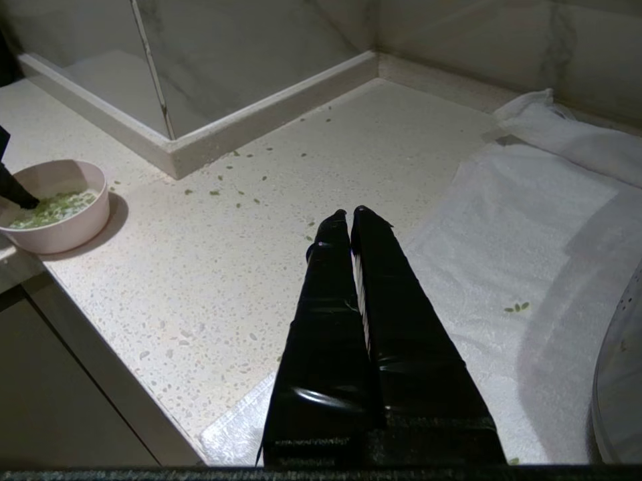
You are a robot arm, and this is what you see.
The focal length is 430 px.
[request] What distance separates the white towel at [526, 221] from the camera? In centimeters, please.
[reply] It's 46.1 centimeters away.
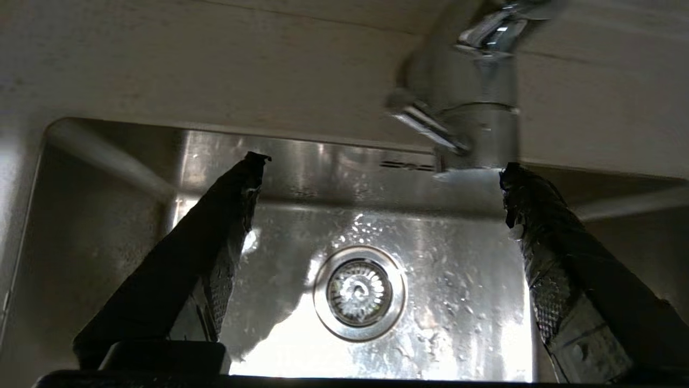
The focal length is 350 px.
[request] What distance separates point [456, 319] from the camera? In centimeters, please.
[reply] It's 44.9 centimeters away.
